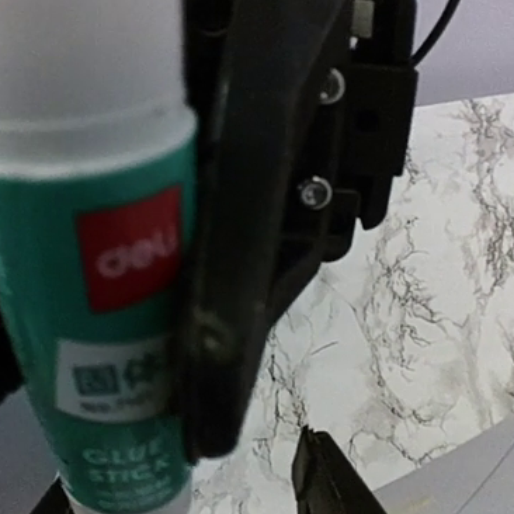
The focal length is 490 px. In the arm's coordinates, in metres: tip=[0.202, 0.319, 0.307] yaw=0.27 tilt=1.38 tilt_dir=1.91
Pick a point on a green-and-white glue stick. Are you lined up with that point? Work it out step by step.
Green-and-white glue stick: pixel (86, 239)
Where the gripper would land if lowered vertically: below the picture
Gap right in the picture ≈ 0.018 m
Gap up in the picture ≈ -0.016 m, ignoring height (the point only appears above the landing spot because of the viewpoint)
Picture right, in the arm's axes = (cos(yaw), sin(yaw)) = (cos(0.27), sin(0.27)) = (0.964, 0.267)
Picture up, in the arm's axes = (-sin(yaw), cos(yaw)) = (-0.267, 0.964)
Move = gap right · picture right + gap up · picture up = 0.018 · (0.964, 0.267) + (-0.016) · (-0.267, 0.964) = (0.022, -0.011) m
New position = tip + move = (0.202, 0.319) + (0.022, -0.011) = (0.224, 0.308) m
Length of the move = √(0.022² + (-0.011)²) = 0.025 m
Lined up (within 0.02 m)? 0.025 ≥ 0.02, so no
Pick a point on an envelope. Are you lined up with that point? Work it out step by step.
Envelope: pixel (472, 506)
Where the gripper would land if lowered vertically: below the picture
Gap right in the picture ≈ 0.119 m
Gap up in the picture ≈ 0.044 m
Picture right, in the arm's axes = (cos(yaw), sin(yaw)) = (cos(0.27), sin(0.27)) = (0.964, 0.267)
Picture up, in the arm's axes = (-sin(yaw), cos(yaw)) = (-0.267, 0.964)
Move = gap right · picture right + gap up · picture up = 0.119 · (0.964, 0.267) + 0.044 · (-0.267, 0.964) = (0.103, 0.074) m
New position = tip + move = (0.202, 0.319) + (0.103, 0.074) = (0.305, 0.393) m
Length of the move = √(0.103² + 0.074²) = 0.127 m
Lined up (within 0.02 m)? 0.127 ≥ 0.02, so no
